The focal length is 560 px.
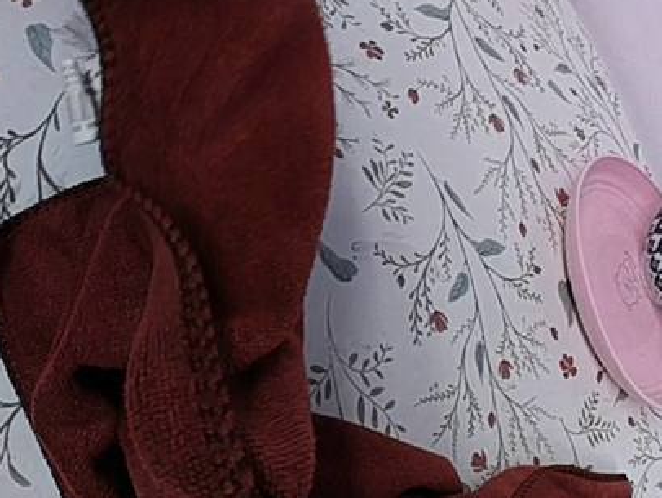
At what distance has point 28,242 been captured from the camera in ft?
0.621

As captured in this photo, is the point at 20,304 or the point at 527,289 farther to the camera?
the point at 527,289

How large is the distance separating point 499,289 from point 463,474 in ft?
0.361

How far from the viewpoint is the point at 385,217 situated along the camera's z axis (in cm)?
29.3

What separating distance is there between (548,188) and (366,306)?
0.635 ft

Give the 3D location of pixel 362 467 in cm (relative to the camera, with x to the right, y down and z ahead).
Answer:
(1.4, 9.0, 21.8)

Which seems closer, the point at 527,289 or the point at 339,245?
the point at 339,245

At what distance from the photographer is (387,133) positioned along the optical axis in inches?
12.45

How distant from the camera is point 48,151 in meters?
0.215

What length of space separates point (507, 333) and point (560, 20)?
0.367 metres

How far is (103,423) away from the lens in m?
0.145

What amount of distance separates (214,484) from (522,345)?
0.851 feet

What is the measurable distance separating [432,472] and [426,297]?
0.094 metres

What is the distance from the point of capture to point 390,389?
259mm

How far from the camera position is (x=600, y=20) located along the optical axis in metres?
0.537

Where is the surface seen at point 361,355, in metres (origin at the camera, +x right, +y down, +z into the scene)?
(0.014, 0.049, 0.257)

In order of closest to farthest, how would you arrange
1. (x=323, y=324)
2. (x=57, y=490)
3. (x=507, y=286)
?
(x=57, y=490) < (x=323, y=324) < (x=507, y=286)

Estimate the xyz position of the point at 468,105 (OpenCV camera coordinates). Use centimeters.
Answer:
(9.6, -9.8, 36.7)

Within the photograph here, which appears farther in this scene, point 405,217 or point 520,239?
point 520,239

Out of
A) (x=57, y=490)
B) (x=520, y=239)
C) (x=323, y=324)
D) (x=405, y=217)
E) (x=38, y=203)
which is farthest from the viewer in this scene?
(x=520, y=239)

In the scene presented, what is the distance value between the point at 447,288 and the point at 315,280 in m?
0.081

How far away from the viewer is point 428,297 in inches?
11.39

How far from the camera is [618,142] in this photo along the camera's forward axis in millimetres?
470
